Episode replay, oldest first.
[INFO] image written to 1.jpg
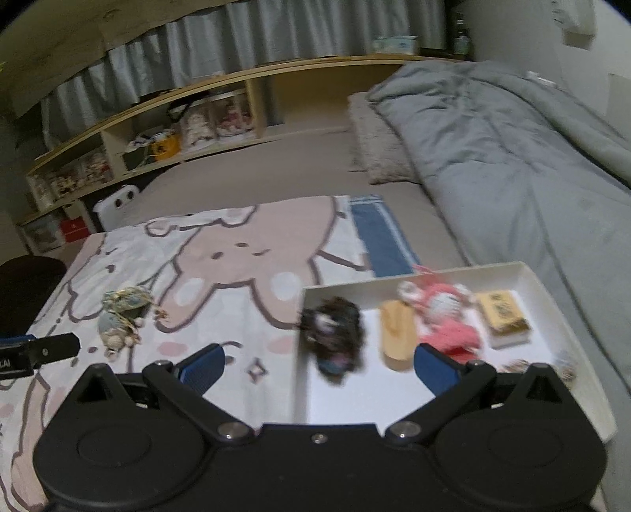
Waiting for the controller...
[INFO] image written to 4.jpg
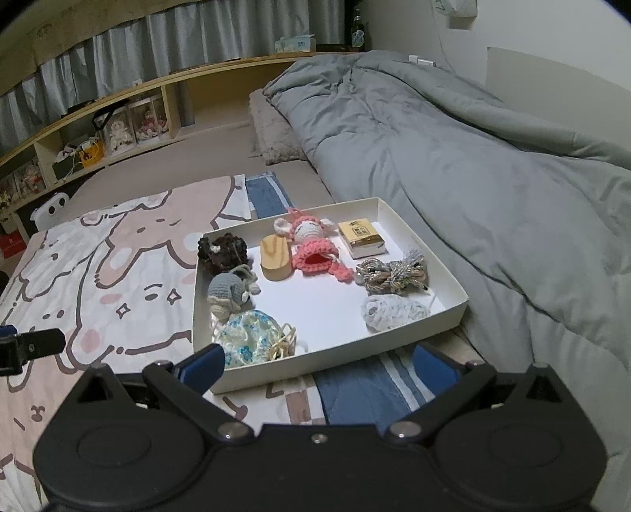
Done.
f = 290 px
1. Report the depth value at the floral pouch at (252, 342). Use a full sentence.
The camera is separated from the floral pouch at (252, 342) by 32 centimetres.
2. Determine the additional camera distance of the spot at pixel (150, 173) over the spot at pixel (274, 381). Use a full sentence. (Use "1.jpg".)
The camera's distance to the spot at pixel (150, 173) is greater than its distance to the spot at pixel (274, 381) by 78 centimetres.
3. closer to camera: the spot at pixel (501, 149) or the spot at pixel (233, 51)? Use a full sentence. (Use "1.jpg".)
For the spot at pixel (501, 149) versus the spot at pixel (233, 51), closer to the camera is the spot at pixel (501, 149).
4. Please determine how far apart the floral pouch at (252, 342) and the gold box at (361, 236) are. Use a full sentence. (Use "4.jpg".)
The gold box at (361, 236) lies at a distance from the floral pouch at (252, 342) of about 24 centimetres.
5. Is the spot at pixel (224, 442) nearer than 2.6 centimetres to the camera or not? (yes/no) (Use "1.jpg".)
No
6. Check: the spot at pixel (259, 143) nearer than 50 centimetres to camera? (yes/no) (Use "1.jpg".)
No
